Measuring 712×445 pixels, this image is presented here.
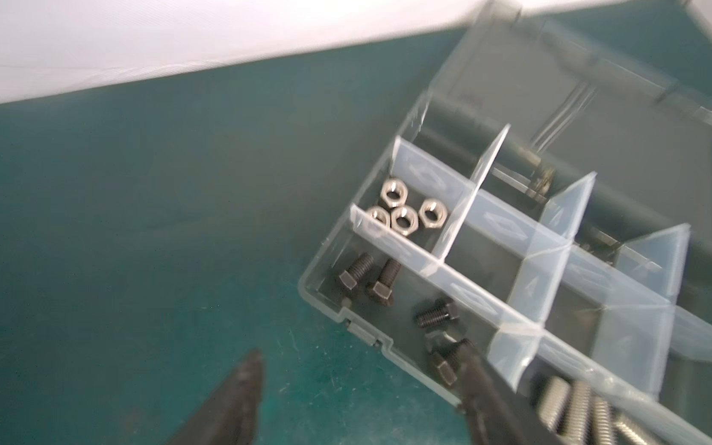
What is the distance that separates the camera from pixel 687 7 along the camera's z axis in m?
0.358

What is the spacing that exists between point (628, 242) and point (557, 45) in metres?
0.228

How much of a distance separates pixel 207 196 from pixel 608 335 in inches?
13.83

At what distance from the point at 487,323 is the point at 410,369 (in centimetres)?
7.2

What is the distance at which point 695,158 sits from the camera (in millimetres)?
289

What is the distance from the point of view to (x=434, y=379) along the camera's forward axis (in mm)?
223

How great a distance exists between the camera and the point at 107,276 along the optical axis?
0.242 m

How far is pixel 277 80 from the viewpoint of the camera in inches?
11.99

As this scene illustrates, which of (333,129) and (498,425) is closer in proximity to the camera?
(498,425)

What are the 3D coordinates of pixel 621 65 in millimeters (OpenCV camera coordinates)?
(314, -173, 322)

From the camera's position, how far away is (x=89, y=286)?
0.240m

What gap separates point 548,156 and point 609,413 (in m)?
0.205

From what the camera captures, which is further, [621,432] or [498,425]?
[621,432]

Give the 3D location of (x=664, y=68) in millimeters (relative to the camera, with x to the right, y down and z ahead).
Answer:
(369, -172, 325)

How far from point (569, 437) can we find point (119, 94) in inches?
18.90

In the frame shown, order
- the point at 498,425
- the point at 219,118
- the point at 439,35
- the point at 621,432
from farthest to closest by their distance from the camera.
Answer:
the point at 439,35 > the point at 219,118 > the point at 621,432 > the point at 498,425

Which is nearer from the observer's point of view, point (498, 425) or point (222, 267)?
point (498, 425)

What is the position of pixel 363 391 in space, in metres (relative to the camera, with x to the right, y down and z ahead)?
(0.006, 0.117, 0.221)

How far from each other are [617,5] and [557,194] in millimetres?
305

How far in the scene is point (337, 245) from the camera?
0.246 m

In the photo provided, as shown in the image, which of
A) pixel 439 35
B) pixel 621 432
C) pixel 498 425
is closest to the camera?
pixel 498 425

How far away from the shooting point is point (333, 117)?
29.1 cm

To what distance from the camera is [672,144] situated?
293mm
